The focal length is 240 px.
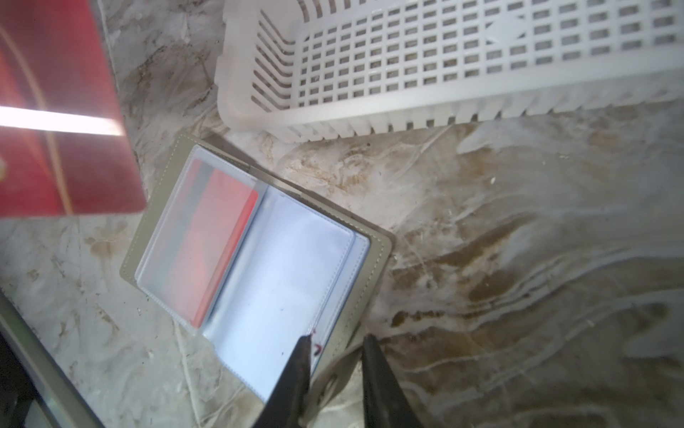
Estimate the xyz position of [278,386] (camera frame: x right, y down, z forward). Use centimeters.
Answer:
(-1.7, 4.6, 6.9)

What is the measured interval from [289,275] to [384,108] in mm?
93

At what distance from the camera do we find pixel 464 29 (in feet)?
0.405

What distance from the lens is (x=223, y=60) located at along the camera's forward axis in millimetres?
126

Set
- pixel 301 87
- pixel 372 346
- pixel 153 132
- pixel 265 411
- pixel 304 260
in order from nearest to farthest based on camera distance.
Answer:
pixel 265 411 → pixel 372 346 → pixel 304 260 → pixel 301 87 → pixel 153 132

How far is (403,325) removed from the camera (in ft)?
0.376

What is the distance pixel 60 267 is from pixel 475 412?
0.344 meters

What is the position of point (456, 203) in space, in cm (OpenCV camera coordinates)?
(5.7, -0.4, 11.5)

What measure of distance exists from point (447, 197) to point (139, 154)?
24.7 centimetres

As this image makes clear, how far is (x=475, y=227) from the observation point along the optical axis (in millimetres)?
111

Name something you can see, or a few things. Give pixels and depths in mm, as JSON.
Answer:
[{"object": "red card", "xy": [221, 238], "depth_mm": 149}]

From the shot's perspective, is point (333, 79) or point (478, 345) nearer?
point (478, 345)

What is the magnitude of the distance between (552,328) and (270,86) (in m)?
0.183

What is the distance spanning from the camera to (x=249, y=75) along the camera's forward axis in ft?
0.434

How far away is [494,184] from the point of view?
0.362 feet

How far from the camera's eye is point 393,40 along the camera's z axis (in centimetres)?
13.5

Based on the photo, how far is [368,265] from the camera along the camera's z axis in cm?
12.5

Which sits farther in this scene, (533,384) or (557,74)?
(533,384)
